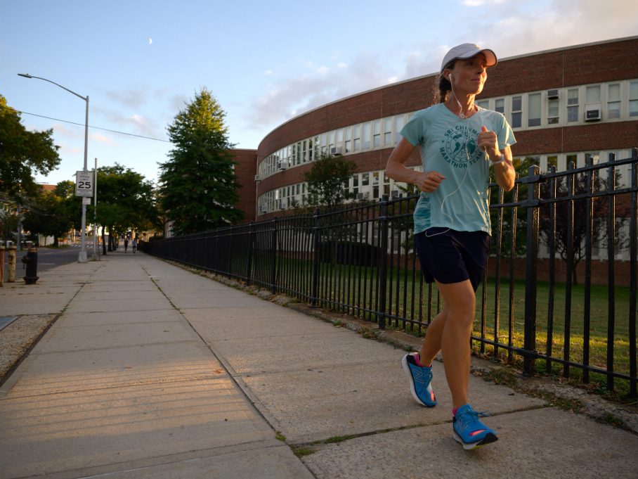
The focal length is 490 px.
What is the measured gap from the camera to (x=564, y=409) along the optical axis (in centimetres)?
290

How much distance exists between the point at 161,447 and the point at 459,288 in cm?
166

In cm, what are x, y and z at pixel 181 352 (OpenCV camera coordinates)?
(-123, 100, 445)

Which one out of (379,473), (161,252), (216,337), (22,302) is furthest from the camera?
(161,252)

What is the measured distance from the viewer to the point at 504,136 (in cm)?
265

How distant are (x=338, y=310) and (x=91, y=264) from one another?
20362mm

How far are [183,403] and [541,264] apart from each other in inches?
907

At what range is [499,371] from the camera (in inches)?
142

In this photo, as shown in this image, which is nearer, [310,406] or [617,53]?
[310,406]

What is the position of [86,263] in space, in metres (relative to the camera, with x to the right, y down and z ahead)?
(-11.35, 1.17, 24.49)

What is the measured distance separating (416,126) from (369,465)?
67.5 inches

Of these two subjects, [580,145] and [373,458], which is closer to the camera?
[373,458]

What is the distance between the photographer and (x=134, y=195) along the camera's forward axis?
171 feet

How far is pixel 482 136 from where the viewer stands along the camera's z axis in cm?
234

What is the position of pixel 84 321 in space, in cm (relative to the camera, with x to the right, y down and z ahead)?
(-282, 99, 604)

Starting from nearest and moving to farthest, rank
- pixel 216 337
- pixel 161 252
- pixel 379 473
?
pixel 379 473 → pixel 216 337 → pixel 161 252

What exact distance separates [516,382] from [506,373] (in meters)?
0.17

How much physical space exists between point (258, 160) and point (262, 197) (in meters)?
4.24

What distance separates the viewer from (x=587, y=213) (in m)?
3.09

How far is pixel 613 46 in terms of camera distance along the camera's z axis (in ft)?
69.6

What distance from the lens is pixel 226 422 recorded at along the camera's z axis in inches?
108

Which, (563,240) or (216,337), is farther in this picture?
(563,240)

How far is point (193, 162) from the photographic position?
131 feet
